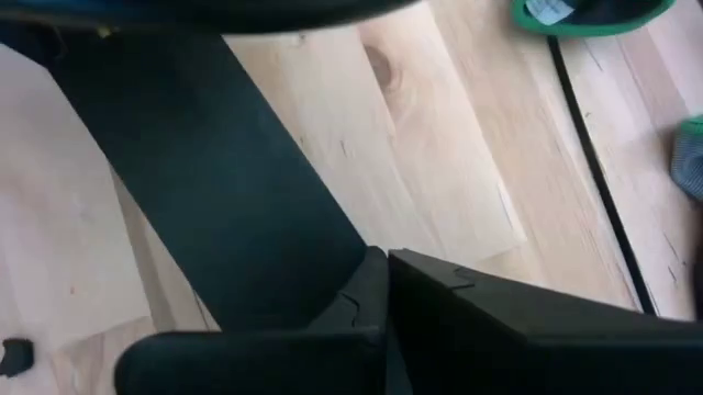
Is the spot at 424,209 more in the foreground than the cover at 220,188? No.
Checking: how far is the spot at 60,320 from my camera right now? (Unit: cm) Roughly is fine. 14 centimetres.
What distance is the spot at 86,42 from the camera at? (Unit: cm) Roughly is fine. 11 centimetres.
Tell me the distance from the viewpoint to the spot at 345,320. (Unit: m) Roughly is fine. 0.06 metres.
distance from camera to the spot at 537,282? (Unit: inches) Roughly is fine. 7 inches.
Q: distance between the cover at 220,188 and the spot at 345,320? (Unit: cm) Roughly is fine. 7 centimetres.
